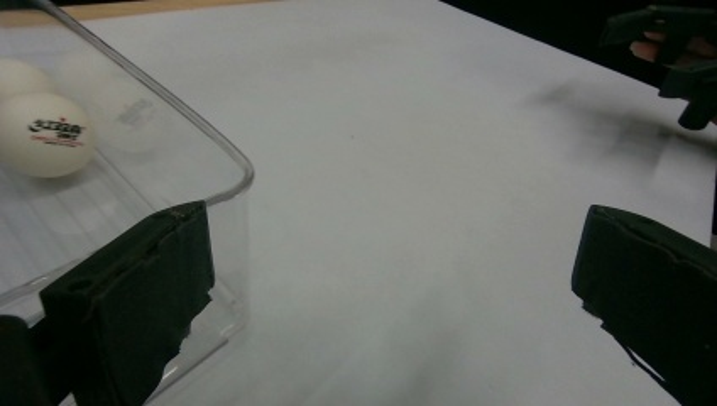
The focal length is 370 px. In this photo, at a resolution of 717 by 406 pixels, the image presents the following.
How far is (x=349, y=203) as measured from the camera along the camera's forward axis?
216 mm

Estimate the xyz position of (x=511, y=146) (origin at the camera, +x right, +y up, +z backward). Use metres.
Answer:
(0.129, 0.047, -0.305)

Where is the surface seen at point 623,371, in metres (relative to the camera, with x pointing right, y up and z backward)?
(0.125, -0.079, -0.170)

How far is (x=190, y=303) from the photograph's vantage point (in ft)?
0.25

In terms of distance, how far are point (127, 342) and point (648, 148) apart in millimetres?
442

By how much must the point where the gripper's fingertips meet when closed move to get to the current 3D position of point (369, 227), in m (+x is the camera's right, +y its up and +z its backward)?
(-0.004, -0.007, -0.093)

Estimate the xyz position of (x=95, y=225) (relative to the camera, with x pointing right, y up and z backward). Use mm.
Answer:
(-123, -11, -172)

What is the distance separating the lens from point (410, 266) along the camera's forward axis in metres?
0.19

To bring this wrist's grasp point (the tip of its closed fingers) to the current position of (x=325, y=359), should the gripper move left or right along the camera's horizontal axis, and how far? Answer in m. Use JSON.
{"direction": "left", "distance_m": 0.023}

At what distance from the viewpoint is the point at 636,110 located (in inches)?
16.41

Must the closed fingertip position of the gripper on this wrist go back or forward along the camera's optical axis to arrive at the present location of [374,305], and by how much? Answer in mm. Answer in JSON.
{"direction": "forward", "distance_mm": 58}

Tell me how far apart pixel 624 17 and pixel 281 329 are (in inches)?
15.41

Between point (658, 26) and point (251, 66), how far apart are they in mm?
369

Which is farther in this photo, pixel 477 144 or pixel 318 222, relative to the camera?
pixel 477 144

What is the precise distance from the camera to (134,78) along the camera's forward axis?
269 millimetres

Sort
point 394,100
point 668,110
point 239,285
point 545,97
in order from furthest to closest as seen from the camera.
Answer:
point 668,110
point 545,97
point 394,100
point 239,285

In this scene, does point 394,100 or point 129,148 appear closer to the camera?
point 129,148

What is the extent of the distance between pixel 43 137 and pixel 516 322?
9.33 inches

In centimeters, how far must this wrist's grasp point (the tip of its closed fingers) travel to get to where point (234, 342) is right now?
8.4

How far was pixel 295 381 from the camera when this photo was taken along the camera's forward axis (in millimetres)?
139

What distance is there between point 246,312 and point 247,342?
0.01m

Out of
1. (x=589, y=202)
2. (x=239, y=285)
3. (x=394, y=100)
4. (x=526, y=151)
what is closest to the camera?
(x=239, y=285)

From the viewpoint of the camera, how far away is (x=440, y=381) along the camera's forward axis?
0.492 feet

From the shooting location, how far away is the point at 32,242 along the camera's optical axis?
159 millimetres

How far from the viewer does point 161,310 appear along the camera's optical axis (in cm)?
6.7

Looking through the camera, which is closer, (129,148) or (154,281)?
(154,281)

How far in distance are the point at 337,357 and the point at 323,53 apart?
309mm
